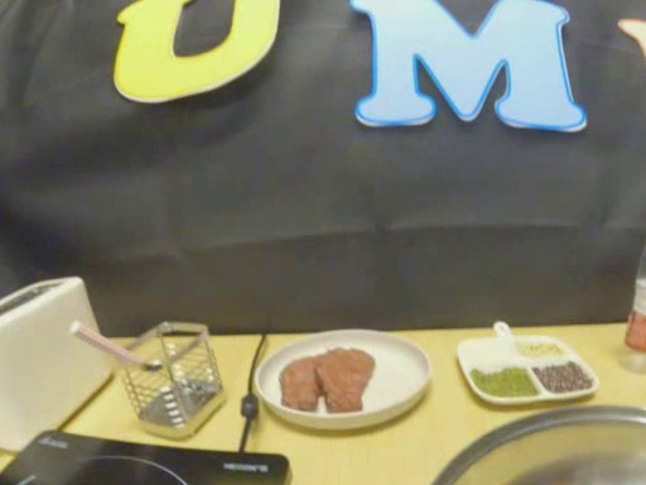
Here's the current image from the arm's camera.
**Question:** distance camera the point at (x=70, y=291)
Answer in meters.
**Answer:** 0.496 meters.

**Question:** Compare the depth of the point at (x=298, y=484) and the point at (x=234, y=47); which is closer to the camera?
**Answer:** The point at (x=298, y=484).

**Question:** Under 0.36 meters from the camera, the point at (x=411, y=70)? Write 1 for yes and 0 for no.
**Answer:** 0

